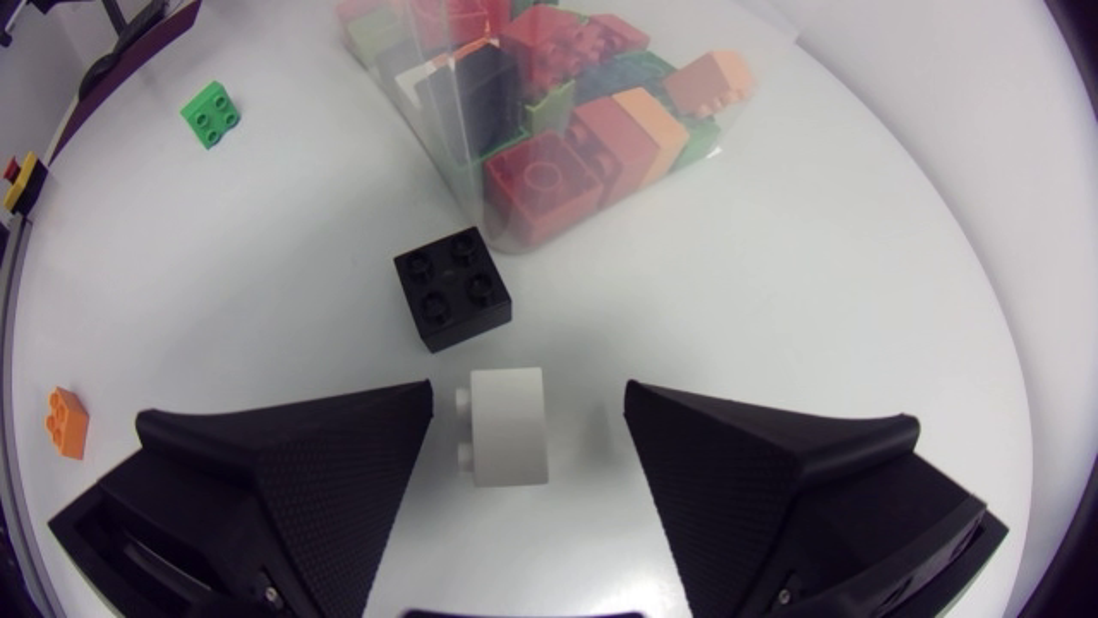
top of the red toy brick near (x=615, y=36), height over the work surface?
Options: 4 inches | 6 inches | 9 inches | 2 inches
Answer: 4 inches
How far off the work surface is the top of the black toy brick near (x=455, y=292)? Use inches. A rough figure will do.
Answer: 1 inch
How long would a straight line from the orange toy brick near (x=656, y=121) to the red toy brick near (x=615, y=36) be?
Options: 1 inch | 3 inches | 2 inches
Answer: 2 inches
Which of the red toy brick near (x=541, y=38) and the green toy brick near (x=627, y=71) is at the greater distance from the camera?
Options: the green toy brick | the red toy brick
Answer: the green toy brick
